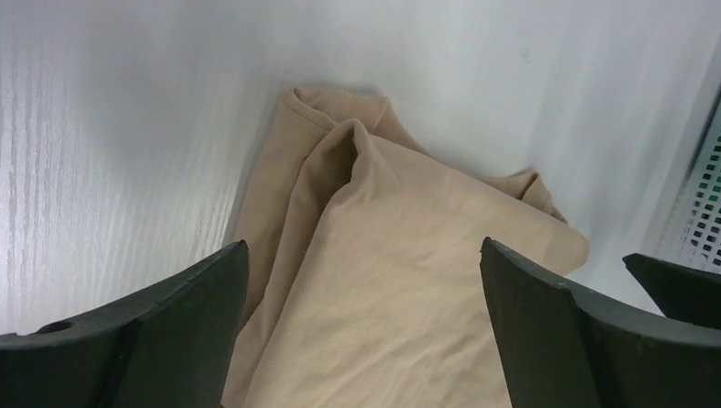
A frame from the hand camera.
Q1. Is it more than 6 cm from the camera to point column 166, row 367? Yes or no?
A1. Yes

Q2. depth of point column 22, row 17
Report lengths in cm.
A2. 13.3

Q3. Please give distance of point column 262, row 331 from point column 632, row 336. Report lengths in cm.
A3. 16.8

